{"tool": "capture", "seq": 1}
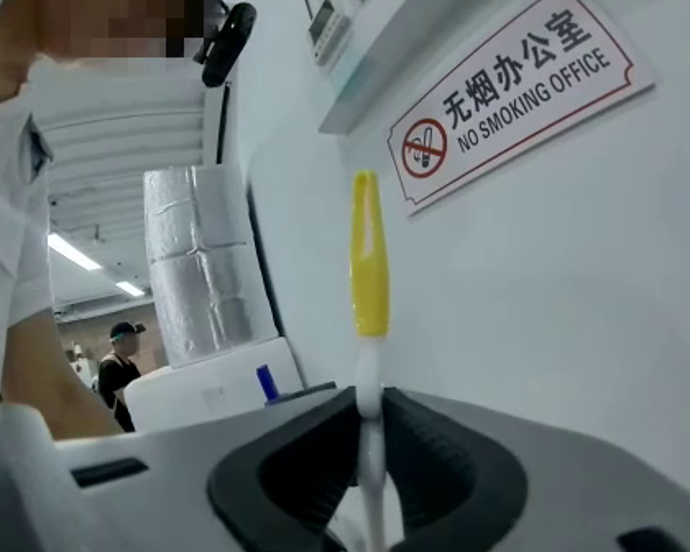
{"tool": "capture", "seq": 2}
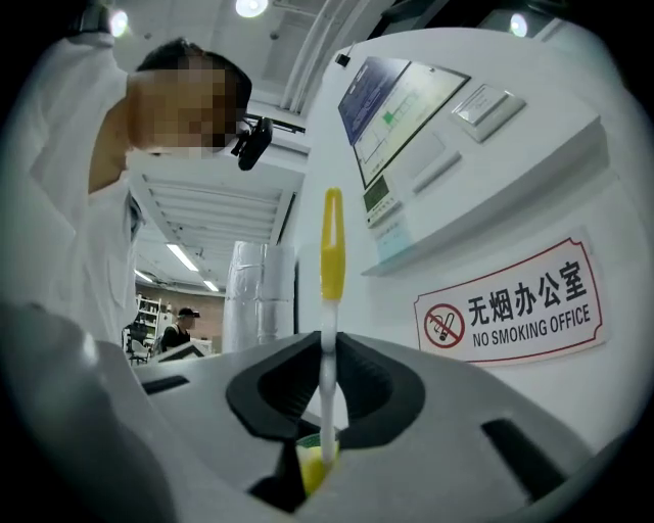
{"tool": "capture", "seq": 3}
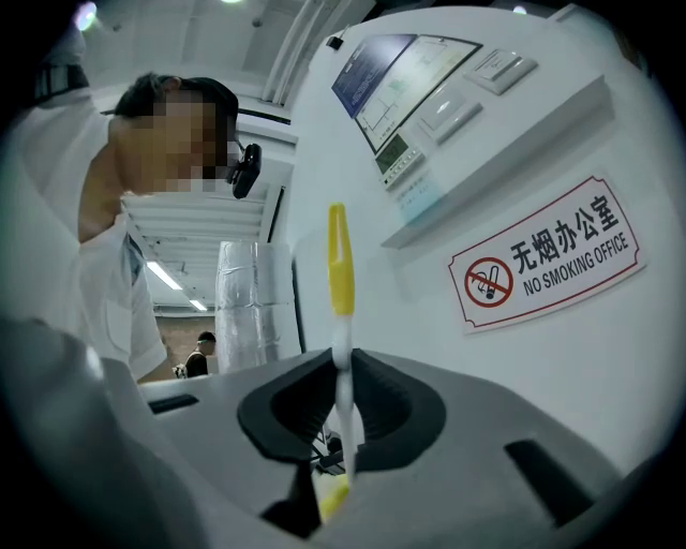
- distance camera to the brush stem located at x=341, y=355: 9.6cm
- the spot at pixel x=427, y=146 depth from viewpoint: 19.4cm
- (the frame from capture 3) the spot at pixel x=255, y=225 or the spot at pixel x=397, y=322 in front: the spot at pixel x=397, y=322
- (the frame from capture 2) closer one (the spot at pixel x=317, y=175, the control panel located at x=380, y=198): the control panel located at x=380, y=198
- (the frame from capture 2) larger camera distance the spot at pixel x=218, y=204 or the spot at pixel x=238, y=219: the spot at pixel x=238, y=219
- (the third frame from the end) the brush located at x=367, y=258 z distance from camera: 10.9cm
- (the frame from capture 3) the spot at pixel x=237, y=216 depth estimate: 171.5cm
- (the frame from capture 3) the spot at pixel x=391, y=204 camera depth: 26.1cm
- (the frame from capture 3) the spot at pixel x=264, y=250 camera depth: 78.1cm
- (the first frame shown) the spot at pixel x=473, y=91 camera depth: 17.6cm
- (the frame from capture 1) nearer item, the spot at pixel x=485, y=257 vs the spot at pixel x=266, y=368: the spot at pixel x=485, y=257
